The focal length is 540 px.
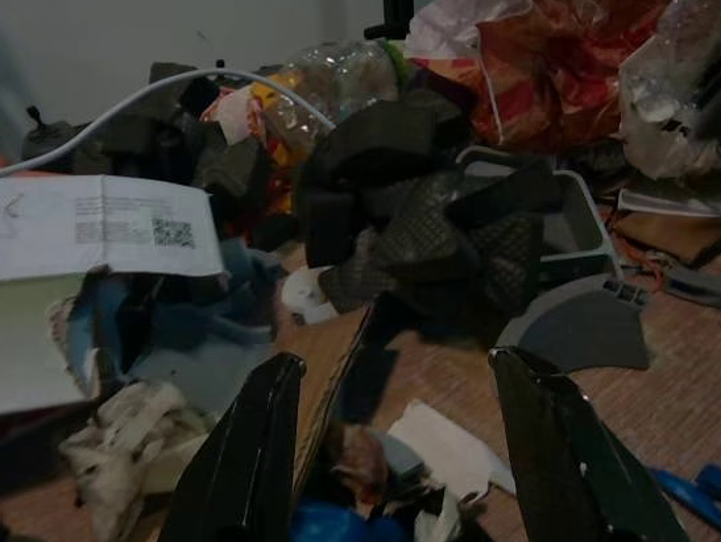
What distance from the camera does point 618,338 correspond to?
205 mm

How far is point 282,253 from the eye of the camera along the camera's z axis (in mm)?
317

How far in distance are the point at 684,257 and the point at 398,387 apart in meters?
0.15

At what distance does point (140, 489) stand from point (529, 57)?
0.25 meters

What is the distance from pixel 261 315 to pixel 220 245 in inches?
1.55

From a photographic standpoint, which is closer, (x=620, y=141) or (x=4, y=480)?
(x=4, y=480)

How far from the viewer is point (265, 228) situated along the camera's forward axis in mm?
322

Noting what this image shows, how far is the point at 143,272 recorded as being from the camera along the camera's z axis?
210 millimetres

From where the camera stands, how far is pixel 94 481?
0.17 meters

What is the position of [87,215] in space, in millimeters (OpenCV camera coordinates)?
(-111, -23, 214)

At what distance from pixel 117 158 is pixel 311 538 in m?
0.23

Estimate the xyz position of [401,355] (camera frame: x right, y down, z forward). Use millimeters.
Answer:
(18, 36, 226)

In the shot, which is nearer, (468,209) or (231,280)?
(468,209)

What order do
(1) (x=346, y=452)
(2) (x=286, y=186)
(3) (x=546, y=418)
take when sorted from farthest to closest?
1. (2) (x=286, y=186)
2. (1) (x=346, y=452)
3. (3) (x=546, y=418)

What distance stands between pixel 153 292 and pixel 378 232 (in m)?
0.10

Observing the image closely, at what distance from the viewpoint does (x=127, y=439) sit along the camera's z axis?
0.548 feet

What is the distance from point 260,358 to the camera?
0.24 meters

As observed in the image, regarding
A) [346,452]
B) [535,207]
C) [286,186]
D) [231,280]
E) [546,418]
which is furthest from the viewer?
[286,186]

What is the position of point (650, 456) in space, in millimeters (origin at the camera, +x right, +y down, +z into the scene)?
(94, 60, 174)

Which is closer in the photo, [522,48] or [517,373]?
[517,373]

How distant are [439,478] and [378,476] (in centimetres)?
2.1

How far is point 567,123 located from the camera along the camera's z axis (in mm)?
275

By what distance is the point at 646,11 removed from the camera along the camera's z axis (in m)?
0.28
